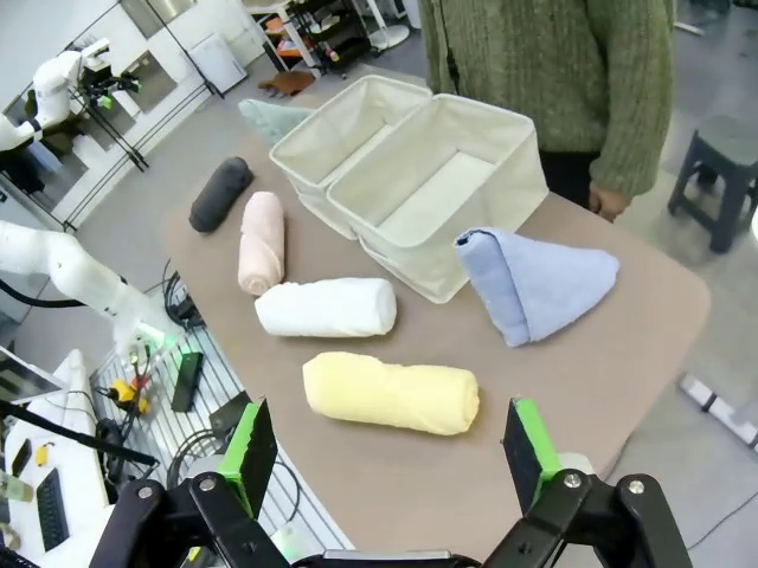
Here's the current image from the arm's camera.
Where along the depth axis is the yellow roll @ column 390, row 392, counting from the camera? Measure in mm. Answer in JSON.
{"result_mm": 517}

I'm wondering how far the blue cone @ column 539, row 285 is from the yellow roll @ column 390, row 392. Measure in mm. Answer in JSON.
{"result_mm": 221}

The yellow roll @ column 390, row 392 — how wide is it in reality? Measure in mm. Answer in JSON.
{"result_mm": 79}

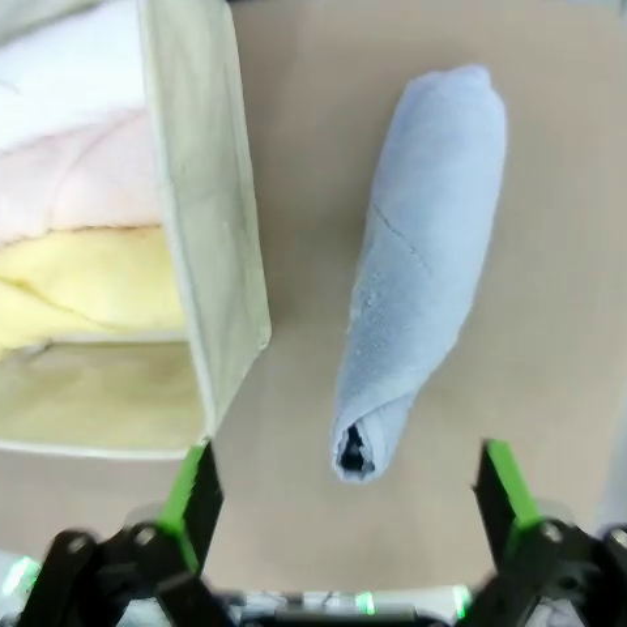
Where along the depth axis is the blue cone towel @ column 422, row 261, counting from the camera? Measure in mm. Answer in JSON.
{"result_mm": 218}

The blue cone towel @ column 422, row 261 — how wide is it in reality? Measure in mm. Answer in JSON.
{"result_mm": 62}

